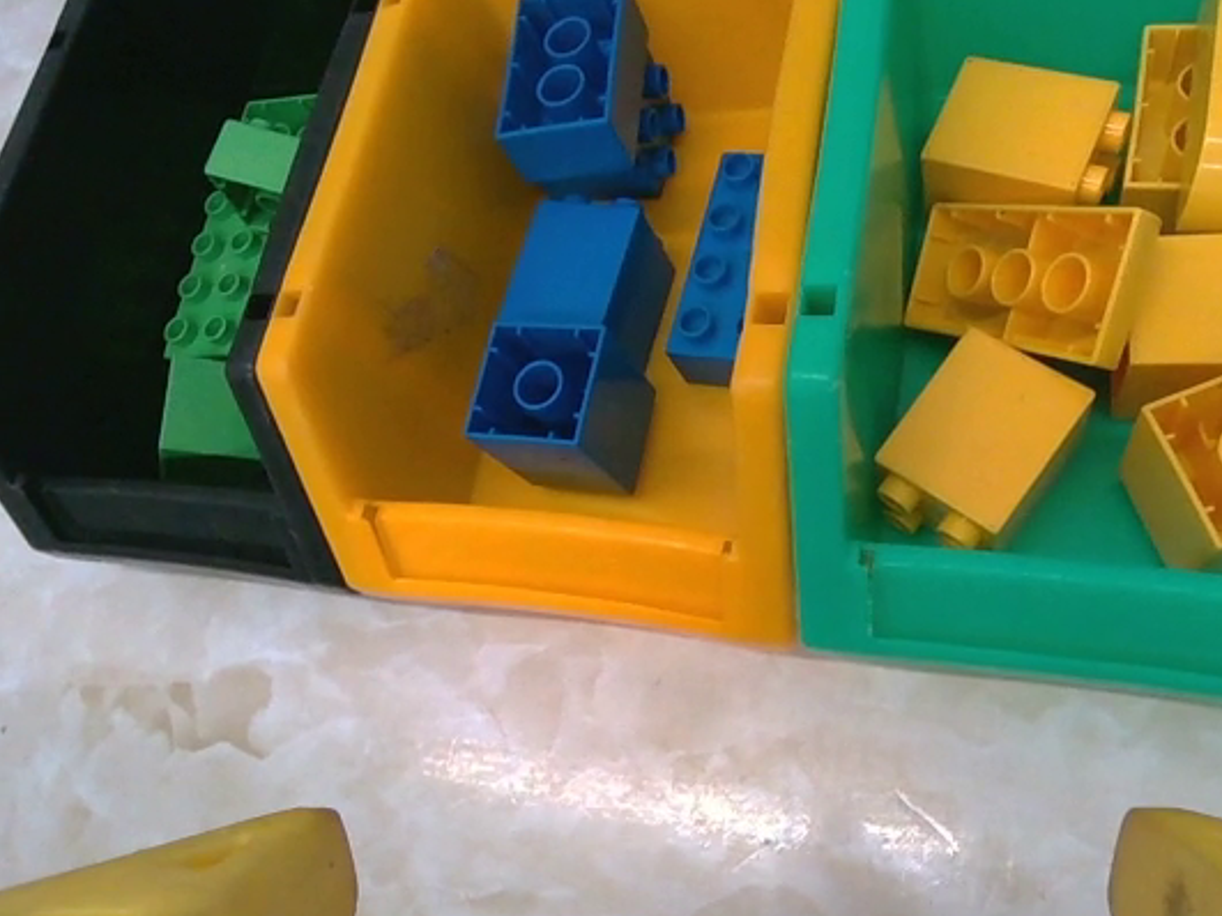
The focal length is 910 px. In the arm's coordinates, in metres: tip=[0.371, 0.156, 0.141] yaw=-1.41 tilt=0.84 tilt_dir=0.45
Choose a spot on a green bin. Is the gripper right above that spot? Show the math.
Green bin: at (1073, 620)
Where the gripper would land: (896, 847)
Error right in the picture: about 0.042 m
Error up in the picture: about 0.042 m
Picture right, in the arm's axes = (cos(yaw), sin(yaw)) = (cos(-1.41), sin(-1.41)) = (0.160, -0.987)
Picture up, in the arm's axes = (-sin(yaw), cos(yaw)) = (0.987, 0.160)
Move = error right * picture right + error up * picture up = 0.042 * (0.160, -0.987) + 0.042 * (0.987, 0.160) = (0.048, -0.035) m
Goal = tip + move = (0.371, 0.156) + (0.048, -0.035) = (0.419, 0.121) m
Length of the move = sqrt(0.048^2 + (-0.035)^2) = 0.059 m
Lined up (within 0.02 m)? 0.059 >= 0.02, so no
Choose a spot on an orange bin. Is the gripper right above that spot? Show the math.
Orange bin: at (567, 565)
Where the gripper would land: (896, 847)
Error right in the picture: about -0.067 m
Error up in the picture: about 0.063 m
Picture right, in the arm's axes = (cos(yaw), sin(yaw)) = (cos(-1.41), sin(-1.41)) = (0.160, -0.987)
Picture up, in the arm's axes = (-sin(yaw), cos(yaw)) = (0.987, 0.160)
Move = error right * picture right + error up * picture up = -0.067 * (0.160, -0.987) + 0.063 * (0.987, 0.160) = (0.051, 0.076) m
Goal = tip + move = (0.371, 0.156) + (0.051, 0.076) = (0.422, 0.232) m
Length of the move = sqrt(0.051^2 + 0.076^2) = 0.092 m
Lined up (within 0.02 m)? 0.092 >= 0.02, so no
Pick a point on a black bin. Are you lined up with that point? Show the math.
Black bin: at (130, 518)
Where the gripper would land: (896, 847)
Error right in the picture: about -0.210 m
Error up in the picture: about 0.089 m
Picture right, in the arm's axes = (cos(yaw), sin(yaw)) = (cos(-1.41), sin(-1.41)) = (0.160, -0.987)
Picture up, in the arm's axes = (-sin(yaw), cos(yaw)) = (0.987, 0.160)
Move = error right * picture right + error up * picture up = -0.210 * (0.160, -0.987) + 0.089 * (0.987, 0.160) = (0.054, 0.222) m
Goal = tip + move = (0.371, 0.156) + (0.054, 0.222) = (0.425, 0.378) m
Length of the move = sqrt(0.054^2 + 0.222^2) = 0.228 m
Lined up (within 0.02 m)? 0.228 >= 0.02, so no
